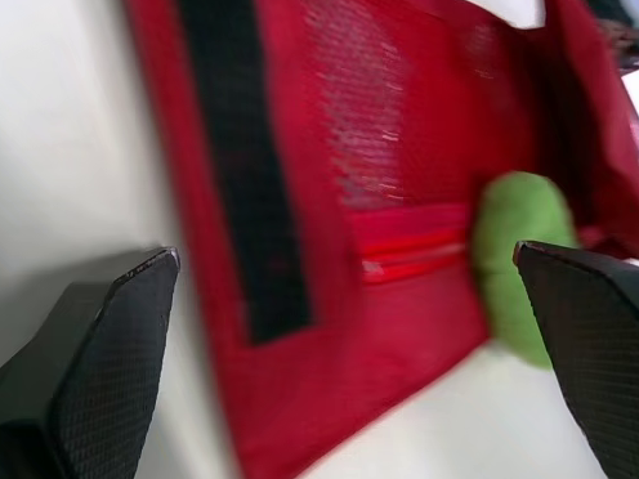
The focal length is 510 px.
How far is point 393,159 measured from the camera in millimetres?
160

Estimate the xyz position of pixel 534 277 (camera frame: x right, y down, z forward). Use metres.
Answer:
(0.043, 0.008, 0.102)

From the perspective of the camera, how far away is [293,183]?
4.80 inches

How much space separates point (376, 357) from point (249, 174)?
2.26 inches

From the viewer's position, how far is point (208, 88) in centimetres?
11.1

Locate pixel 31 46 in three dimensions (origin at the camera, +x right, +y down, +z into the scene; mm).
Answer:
(-55, -37, 91)

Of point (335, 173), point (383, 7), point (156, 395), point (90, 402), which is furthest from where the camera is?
point (383, 7)

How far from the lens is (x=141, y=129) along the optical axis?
0.10m

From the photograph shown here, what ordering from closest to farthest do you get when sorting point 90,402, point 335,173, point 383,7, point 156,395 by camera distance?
1. point 90,402
2. point 156,395
3. point 335,173
4. point 383,7

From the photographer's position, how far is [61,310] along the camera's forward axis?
0.234 feet

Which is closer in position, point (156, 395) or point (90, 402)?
point (90, 402)

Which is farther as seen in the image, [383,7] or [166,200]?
[383,7]

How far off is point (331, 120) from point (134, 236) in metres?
0.07

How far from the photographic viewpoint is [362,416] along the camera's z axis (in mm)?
124

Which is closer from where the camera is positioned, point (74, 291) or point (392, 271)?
point (74, 291)

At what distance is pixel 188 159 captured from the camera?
106 mm

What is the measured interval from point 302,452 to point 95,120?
82 mm

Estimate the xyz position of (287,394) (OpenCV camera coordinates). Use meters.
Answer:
(-0.007, 0.033, 0.109)

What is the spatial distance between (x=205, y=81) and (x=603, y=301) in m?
0.09

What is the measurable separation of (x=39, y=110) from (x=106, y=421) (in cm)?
5.9

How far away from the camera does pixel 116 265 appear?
0.09 meters

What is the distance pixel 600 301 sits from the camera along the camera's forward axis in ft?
0.25

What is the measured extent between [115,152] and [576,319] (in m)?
0.09
